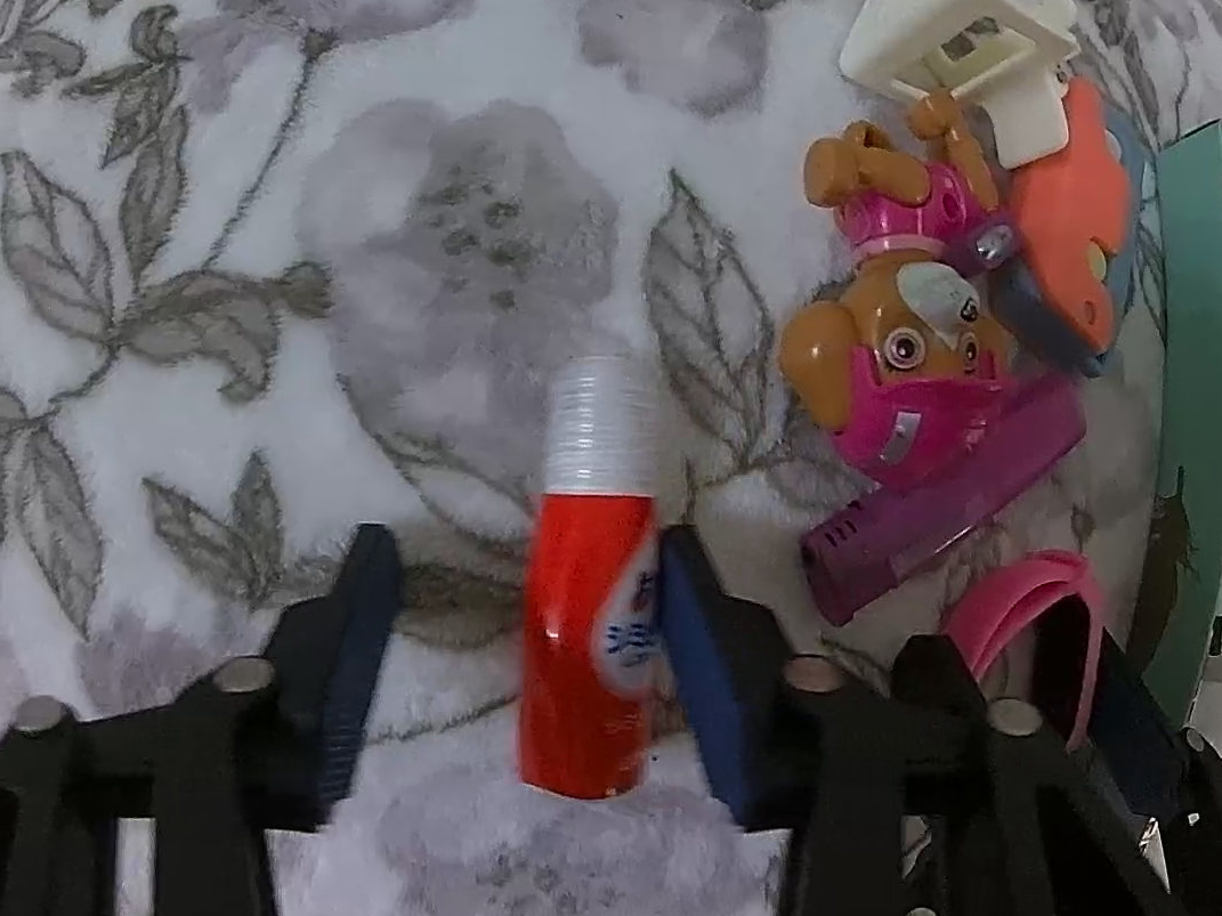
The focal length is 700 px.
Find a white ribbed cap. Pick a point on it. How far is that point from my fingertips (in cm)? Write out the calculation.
Where the fingertips would meet: pixel (517, 546), depth ≈ 13.1 cm
White ribbed cap: pixel (603, 430), depth ≈ 11.6 cm
Ahead = object depth - fingertip depth = 11.6 - 13.1 = -1.5 cm
Right of the fingertips ≈ 1.4 cm
Down from the fingertips ≈ -2.4 cm
Total distance = √(ahead² + right² + down²) = √((-1.5)² + 1.4² + (-2.4)²) = 3.2 cm
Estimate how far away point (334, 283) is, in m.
0.132
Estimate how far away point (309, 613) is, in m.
0.091
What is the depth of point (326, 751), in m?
0.071
